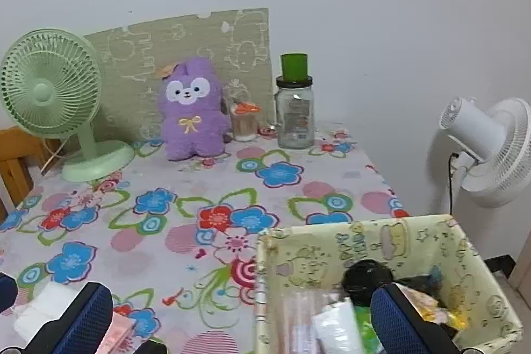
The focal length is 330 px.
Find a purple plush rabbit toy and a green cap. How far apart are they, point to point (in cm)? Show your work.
Purple plush rabbit toy: pixel (189, 111), depth ≈ 63.3 cm
Green cap: pixel (294, 66), depth ≈ 57.9 cm
Gap in the image plane ≈ 21.4 cm
Depth gap = 63.3 − 57.9 = 5.4 cm
Distance = √(gap in the image plane² + depth gap²) = √(21.4² + 5.4²) = 22.1 cm
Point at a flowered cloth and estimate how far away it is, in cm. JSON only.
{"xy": [189, 202], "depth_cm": 52.5}
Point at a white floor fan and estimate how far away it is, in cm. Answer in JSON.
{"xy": [496, 148], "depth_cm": 59.0}
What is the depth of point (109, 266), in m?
0.411
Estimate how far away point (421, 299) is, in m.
0.238
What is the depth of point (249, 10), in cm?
63.8
